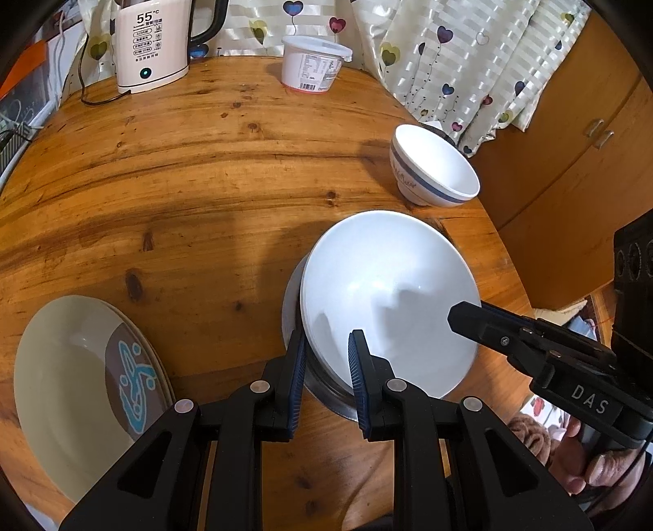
The tilted white bowl @ (388, 302) lies at roughly 16.5cm from the camera.
Point (514, 239) sits 77.8cm from the camera.
The range from the camera to point (416, 291) is 16.4cm.
Depth comparison of point (410, 153) and point (284, 71): the farther is point (284, 71).
The estimated depth of point (243, 361) from the camera is 15.3cm.
